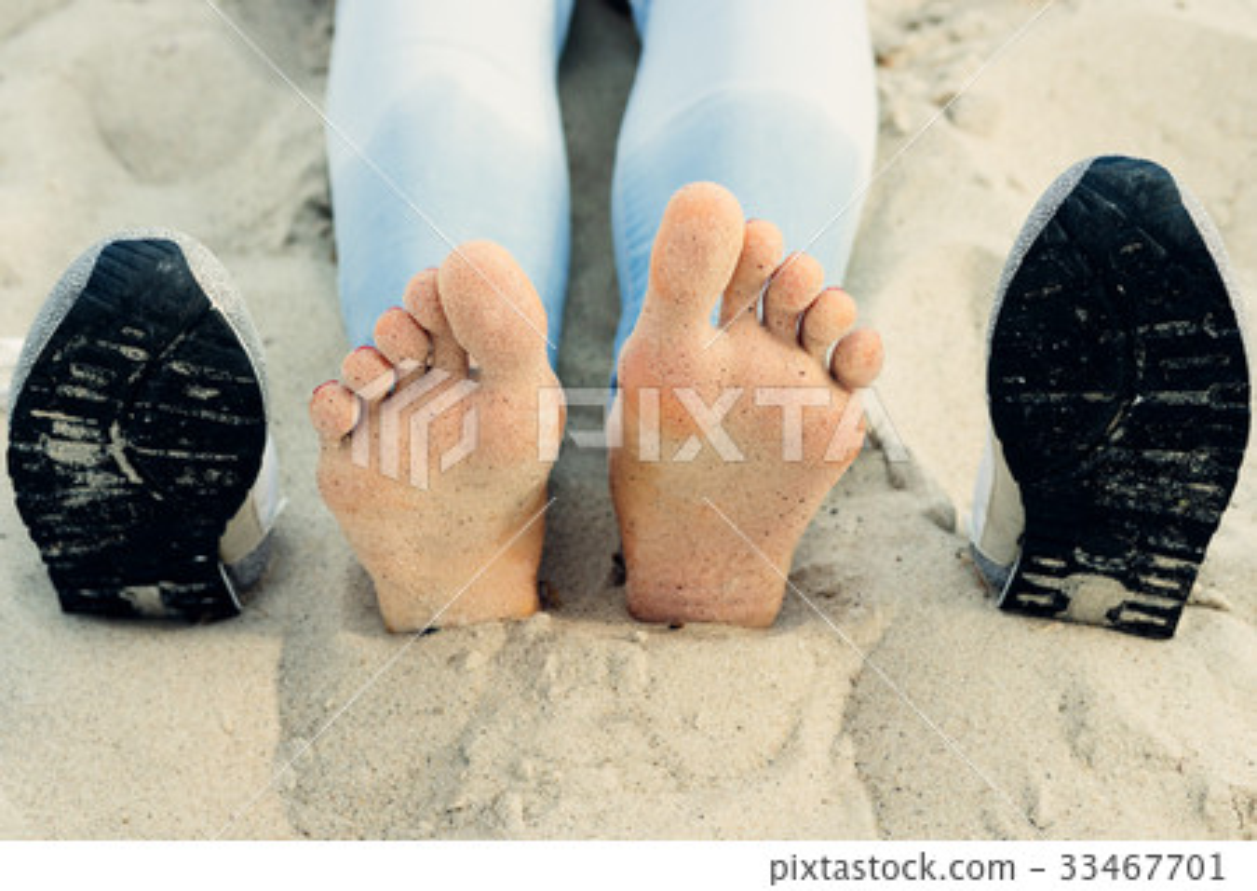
In reality, the shoe seen at (1113, 403) is 4 inches wide.
